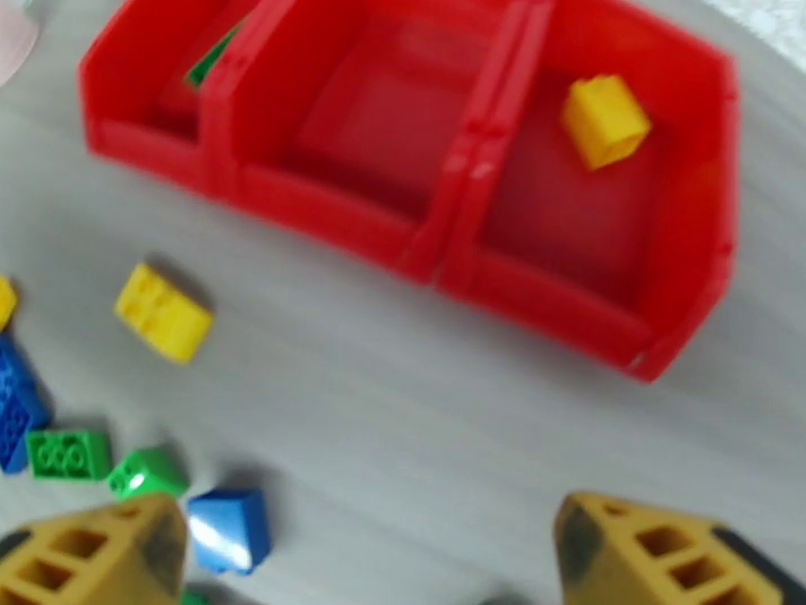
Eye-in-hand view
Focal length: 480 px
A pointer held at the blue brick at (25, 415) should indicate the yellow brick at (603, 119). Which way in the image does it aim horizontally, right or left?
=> Right.
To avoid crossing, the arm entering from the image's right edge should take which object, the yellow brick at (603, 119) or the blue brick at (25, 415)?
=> The yellow brick.
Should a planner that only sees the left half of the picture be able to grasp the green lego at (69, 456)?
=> Yes.
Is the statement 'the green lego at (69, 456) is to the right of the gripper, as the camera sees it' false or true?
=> False.
